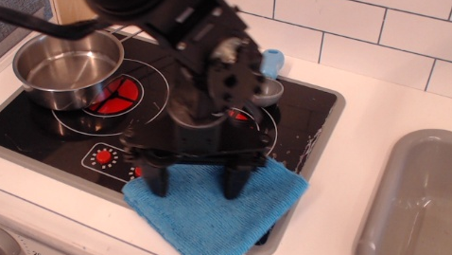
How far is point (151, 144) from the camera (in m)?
0.387
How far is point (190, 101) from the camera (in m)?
0.339
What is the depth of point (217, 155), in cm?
40.8
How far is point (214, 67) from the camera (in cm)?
29.2
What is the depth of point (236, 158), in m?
0.404
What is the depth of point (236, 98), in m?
0.336
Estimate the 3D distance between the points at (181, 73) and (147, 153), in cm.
9.1
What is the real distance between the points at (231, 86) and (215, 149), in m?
0.077
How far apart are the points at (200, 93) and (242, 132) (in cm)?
8.3
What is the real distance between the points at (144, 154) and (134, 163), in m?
0.009
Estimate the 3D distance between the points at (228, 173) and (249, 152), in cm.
2.2
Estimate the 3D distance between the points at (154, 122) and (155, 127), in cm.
0.4
